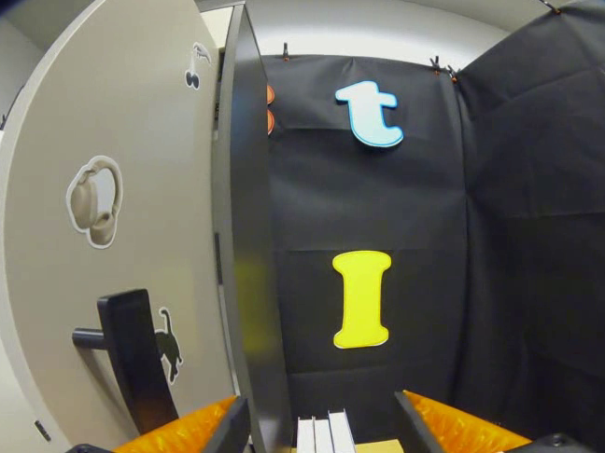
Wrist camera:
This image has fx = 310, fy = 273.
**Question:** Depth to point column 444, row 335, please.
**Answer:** 81 centimetres

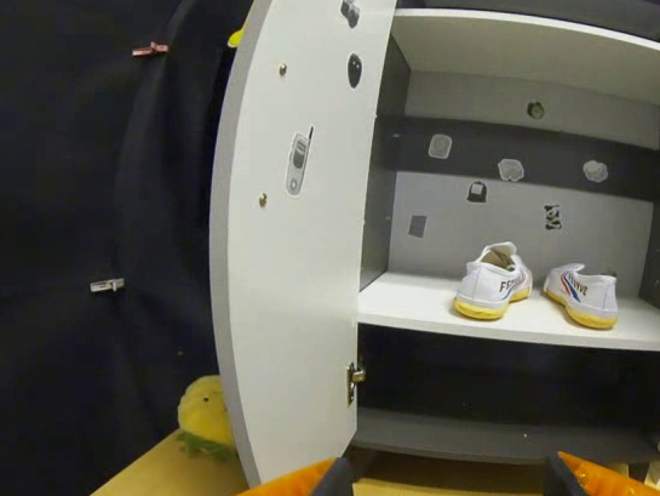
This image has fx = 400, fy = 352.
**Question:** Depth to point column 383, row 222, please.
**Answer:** 64 centimetres

